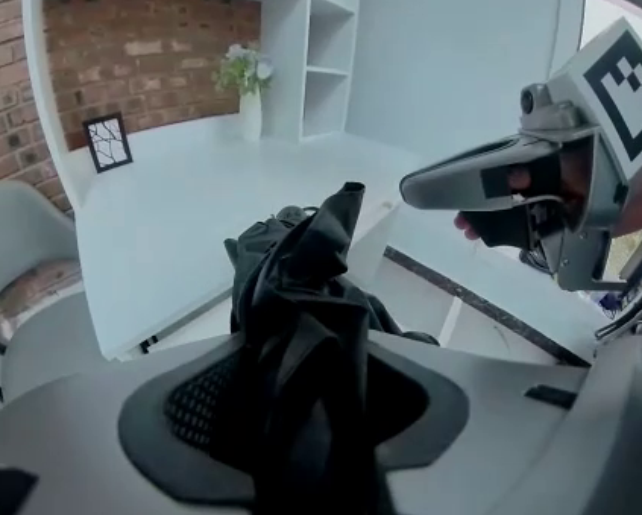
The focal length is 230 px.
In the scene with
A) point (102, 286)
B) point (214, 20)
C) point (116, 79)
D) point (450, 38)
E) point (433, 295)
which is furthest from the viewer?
point (433, 295)

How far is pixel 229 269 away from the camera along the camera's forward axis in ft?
0.952

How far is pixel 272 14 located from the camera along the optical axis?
500mm

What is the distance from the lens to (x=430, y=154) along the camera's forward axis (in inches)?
42.08

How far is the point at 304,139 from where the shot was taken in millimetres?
756

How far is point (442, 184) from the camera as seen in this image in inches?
5.72

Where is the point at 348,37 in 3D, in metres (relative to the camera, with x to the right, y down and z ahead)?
(0.140, -0.833, 0.652)

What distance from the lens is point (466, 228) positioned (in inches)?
7.34

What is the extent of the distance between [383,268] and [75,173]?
4.986 ft

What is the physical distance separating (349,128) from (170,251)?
1.257 metres

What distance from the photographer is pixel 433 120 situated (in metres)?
0.969

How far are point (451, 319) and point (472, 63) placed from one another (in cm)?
129.7

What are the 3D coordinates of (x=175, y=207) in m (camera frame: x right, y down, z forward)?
(-0.272, -0.089, 0.369)

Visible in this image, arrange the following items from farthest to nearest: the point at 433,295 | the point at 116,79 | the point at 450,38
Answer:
the point at 433,295, the point at 450,38, the point at 116,79

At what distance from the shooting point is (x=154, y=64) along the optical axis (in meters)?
0.428

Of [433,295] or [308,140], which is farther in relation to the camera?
[433,295]

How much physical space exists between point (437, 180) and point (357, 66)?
1277 millimetres

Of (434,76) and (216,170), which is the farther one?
(434,76)

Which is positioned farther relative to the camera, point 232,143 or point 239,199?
point 232,143

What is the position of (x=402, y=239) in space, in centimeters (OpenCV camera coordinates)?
(49.6, -10.2, 137.6)

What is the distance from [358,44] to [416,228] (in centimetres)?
105.9

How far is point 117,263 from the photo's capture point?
25.3cm

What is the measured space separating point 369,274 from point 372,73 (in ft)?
3.621
